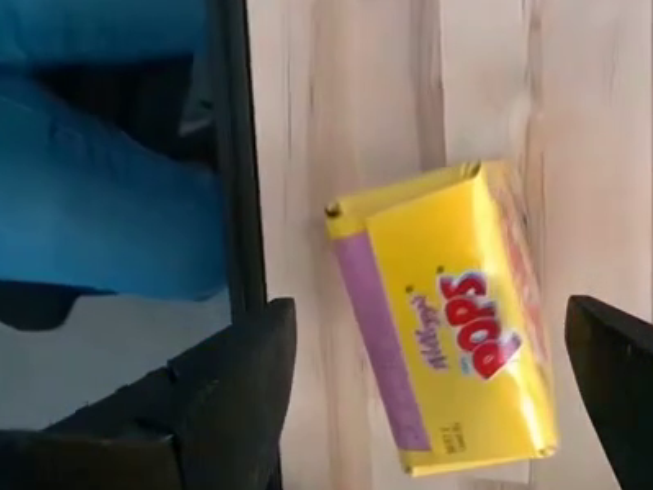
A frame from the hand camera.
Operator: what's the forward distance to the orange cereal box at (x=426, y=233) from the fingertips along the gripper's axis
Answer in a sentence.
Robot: The fingertips would come level with the orange cereal box at (x=426, y=233) after a forward move of 19 mm.
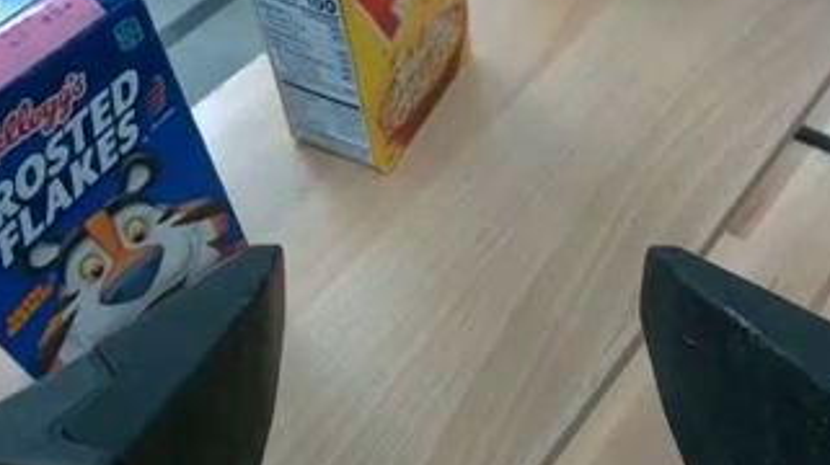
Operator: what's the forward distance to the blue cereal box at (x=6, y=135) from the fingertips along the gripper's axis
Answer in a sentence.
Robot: The fingertips would come level with the blue cereal box at (x=6, y=135) after a forward move of 75 mm.
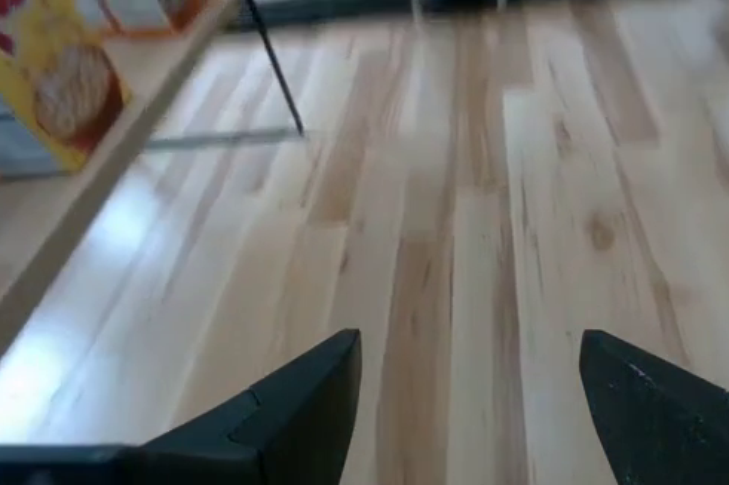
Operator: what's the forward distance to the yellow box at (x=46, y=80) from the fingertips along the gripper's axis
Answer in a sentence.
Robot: The fingertips would come level with the yellow box at (x=46, y=80) after a forward move of 138 mm.
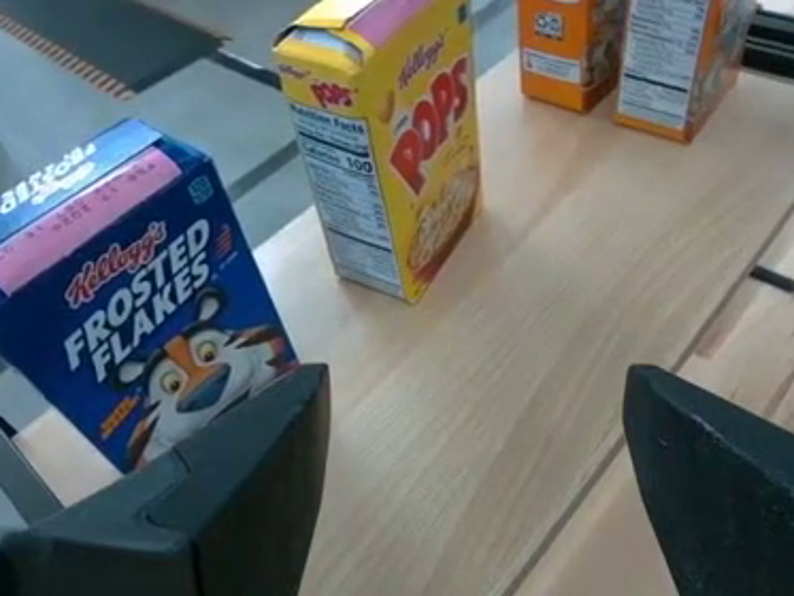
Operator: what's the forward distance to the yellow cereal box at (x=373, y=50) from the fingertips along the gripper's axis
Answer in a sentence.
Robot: The fingertips would come level with the yellow cereal box at (x=373, y=50) after a forward move of 141 mm.
